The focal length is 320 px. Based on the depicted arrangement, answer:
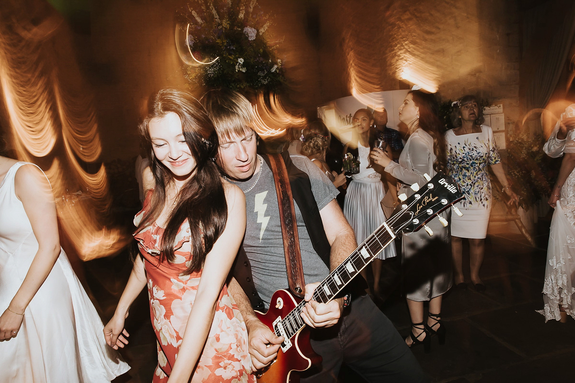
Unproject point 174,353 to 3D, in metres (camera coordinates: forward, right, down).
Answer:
(1.30, -0.46, 0.65)

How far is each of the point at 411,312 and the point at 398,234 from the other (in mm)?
1909

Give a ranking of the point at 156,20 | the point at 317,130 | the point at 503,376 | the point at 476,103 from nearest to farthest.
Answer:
the point at 503,376, the point at 476,103, the point at 317,130, the point at 156,20

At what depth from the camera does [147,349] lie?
3.13 meters

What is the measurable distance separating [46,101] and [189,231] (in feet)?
23.5

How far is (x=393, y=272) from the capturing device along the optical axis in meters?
4.62

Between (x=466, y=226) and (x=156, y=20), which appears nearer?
(x=466, y=226)

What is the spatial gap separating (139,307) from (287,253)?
3262 millimetres

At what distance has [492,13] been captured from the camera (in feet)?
20.1

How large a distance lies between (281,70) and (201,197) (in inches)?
106

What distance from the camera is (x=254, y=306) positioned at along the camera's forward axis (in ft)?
5.48

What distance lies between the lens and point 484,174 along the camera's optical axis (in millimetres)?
3510

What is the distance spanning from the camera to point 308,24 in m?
10.0

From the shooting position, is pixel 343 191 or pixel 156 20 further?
pixel 156 20

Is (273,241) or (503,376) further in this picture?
(503,376)

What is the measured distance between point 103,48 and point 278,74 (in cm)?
744

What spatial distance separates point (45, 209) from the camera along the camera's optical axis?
162cm

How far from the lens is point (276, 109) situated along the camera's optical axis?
816 centimetres

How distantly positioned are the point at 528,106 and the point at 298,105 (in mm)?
5921

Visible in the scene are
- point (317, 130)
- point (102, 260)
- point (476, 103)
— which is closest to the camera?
point (476, 103)

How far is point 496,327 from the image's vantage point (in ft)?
10.0

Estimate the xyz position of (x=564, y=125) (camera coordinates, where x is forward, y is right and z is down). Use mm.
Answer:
(3041, 2618, -623)

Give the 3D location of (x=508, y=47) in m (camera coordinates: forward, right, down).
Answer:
(6.24, 4.28, -2.80)
